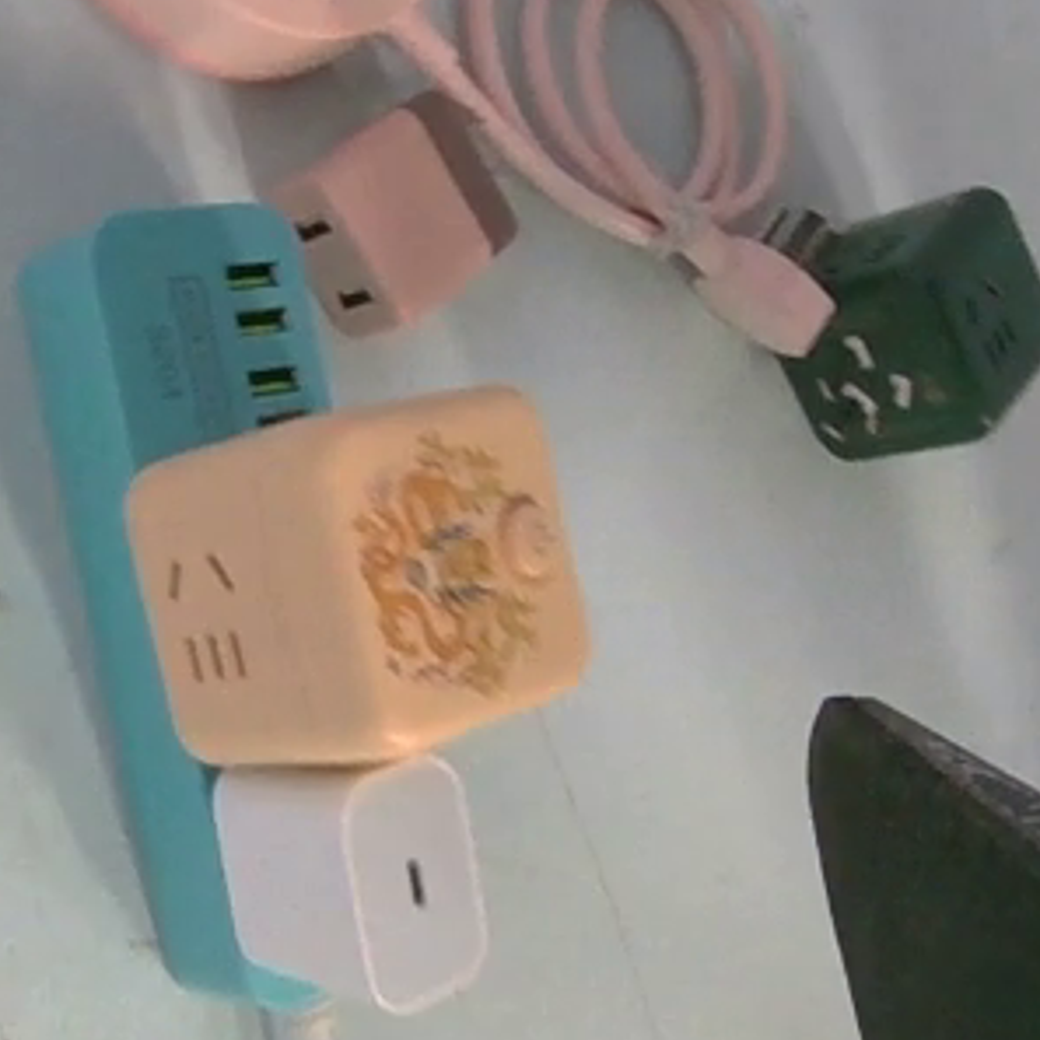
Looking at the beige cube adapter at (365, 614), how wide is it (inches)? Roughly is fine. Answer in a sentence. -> Side to side, the width of the beige cube adapter at (365, 614) is about 3 inches.
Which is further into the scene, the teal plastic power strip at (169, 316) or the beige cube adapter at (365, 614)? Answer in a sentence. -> When the teal plastic power strip at (169, 316) and the beige cube adapter at (365, 614) are compared by camera distance, the farther is the teal plastic power strip.
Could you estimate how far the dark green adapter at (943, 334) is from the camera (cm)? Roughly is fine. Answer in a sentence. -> The range from the camera to the dark green adapter at (943, 334) is 41 centimeters.
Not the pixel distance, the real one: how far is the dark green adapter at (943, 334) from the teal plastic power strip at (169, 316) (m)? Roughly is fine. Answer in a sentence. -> The estimated distance from the teal plastic power strip at (169, 316) to the dark green adapter at (943, 334) is 0.23 meters.
